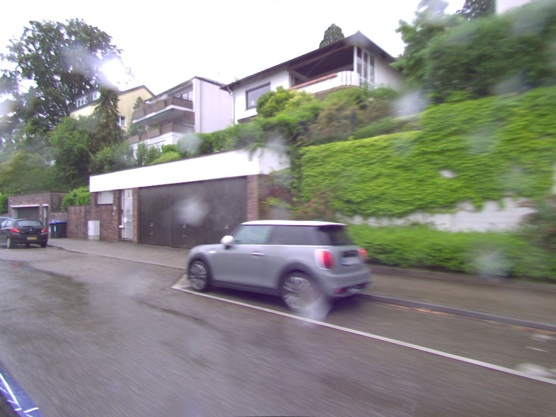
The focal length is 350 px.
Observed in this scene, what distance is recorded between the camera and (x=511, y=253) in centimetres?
682

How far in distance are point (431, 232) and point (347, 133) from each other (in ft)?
15.9

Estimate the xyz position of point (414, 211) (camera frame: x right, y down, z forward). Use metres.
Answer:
(3.93, 0.07, 9.97)

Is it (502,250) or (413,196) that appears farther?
(413,196)

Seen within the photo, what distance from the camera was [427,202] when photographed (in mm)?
9660

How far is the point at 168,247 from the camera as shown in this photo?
49.8ft

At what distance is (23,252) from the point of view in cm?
1517

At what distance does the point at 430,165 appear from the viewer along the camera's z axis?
965cm

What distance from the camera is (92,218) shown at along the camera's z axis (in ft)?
67.3

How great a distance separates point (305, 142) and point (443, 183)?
525cm

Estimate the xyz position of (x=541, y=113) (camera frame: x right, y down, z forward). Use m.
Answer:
(6.10, -2.13, 8.02)

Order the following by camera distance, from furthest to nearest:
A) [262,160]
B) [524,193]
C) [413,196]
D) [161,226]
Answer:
[161,226]
[262,160]
[413,196]
[524,193]

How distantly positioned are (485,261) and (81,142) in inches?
1600

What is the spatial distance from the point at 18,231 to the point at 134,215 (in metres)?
5.56

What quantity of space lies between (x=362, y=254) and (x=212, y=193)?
8.56m

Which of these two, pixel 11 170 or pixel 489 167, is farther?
pixel 11 170

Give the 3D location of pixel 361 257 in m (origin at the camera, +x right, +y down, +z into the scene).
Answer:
(1.42, 0.80, 5.88)

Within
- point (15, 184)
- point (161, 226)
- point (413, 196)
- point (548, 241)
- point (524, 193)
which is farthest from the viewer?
point (15, 184)

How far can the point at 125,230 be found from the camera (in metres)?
18.3

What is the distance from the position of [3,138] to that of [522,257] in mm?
59783

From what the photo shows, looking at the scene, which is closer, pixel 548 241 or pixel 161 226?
pixel 548 241

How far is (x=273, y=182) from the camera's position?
12.1 metres

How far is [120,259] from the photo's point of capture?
13.0 metres
